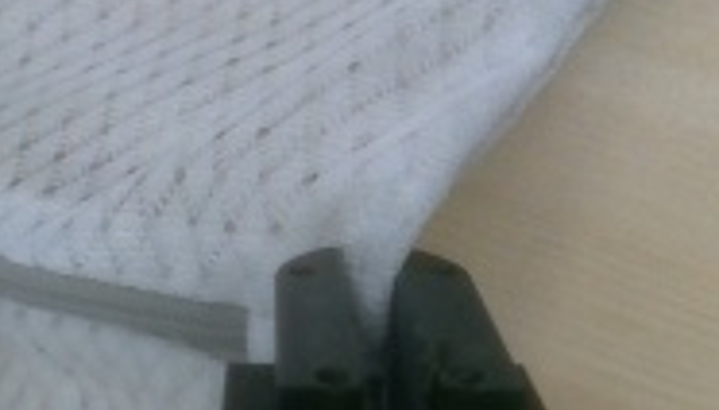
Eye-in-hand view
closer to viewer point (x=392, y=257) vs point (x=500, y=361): Point (x=500, y=361)
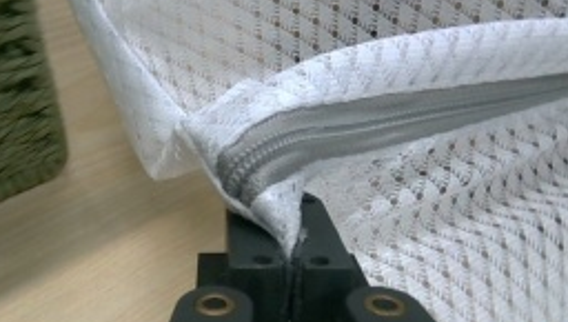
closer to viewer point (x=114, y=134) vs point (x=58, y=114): Point (x=58, y=114)
